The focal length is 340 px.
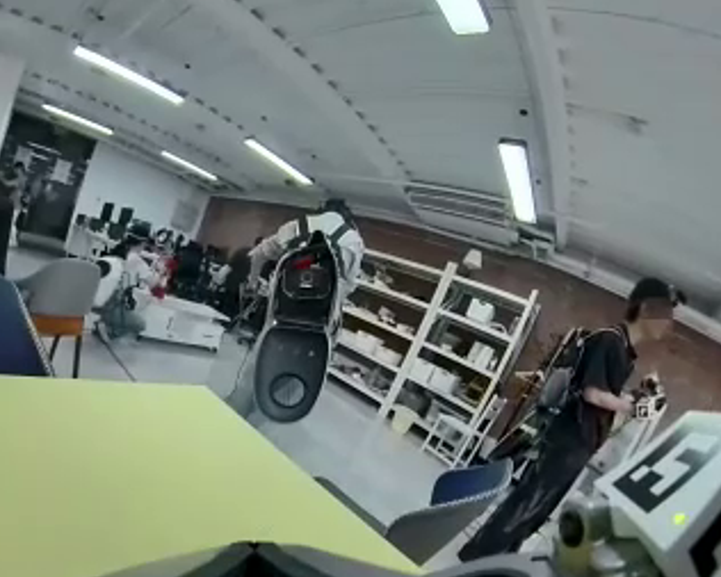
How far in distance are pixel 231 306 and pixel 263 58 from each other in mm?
2837

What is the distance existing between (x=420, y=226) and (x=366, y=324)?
62.49 inches

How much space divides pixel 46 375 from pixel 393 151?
13.744 ft

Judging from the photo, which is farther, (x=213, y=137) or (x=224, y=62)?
(x=213, y=137)

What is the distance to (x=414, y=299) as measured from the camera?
4.536m

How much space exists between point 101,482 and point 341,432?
9.936 ft

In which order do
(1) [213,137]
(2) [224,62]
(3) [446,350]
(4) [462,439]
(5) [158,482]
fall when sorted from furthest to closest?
(1) [213,137] → (3) [446,350] → (4) [462,439] → (2) [224,62] → (5) [158,482]

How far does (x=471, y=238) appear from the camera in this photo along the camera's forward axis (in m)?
4.786

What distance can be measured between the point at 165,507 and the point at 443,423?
381.1 centimetres

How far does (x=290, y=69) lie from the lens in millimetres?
2858

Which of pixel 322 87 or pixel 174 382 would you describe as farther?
pixel 322 87

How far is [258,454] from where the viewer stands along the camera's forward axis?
0.387 m

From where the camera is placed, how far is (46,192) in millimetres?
3762

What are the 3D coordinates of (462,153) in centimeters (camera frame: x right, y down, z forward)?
(103.8, -134.5, 362.8)

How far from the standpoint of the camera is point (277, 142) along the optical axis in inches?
186.58

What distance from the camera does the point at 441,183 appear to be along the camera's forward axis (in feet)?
14.576

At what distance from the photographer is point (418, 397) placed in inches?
160.46

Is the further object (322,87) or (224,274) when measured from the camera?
(224,274)

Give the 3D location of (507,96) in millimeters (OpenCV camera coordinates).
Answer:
(1126, -1417, 2578)

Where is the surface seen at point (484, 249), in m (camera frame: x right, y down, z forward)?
(1.580, -0.514, 4.650)

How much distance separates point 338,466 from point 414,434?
1.889 metres

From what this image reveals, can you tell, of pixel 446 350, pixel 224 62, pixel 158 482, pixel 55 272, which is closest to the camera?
pixel 158 482

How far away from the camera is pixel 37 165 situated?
3.665m
